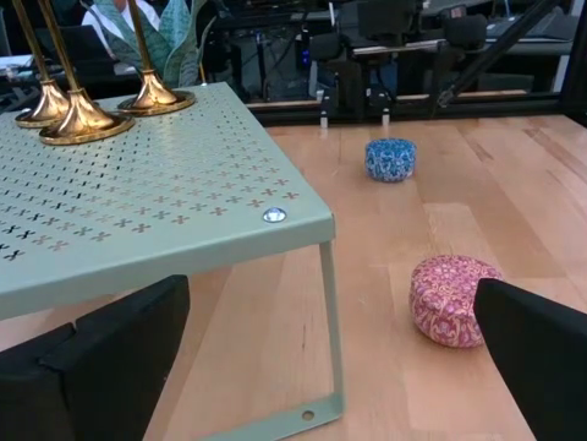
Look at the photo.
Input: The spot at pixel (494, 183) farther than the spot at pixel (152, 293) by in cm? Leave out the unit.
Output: 39.5
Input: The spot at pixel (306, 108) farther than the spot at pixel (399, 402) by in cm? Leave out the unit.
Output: 54.5
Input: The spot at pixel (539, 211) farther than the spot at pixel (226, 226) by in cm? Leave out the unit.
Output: 25.9
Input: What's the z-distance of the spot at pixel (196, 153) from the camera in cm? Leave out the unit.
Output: 23.9
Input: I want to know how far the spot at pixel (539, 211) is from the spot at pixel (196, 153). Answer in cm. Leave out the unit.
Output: 37.0
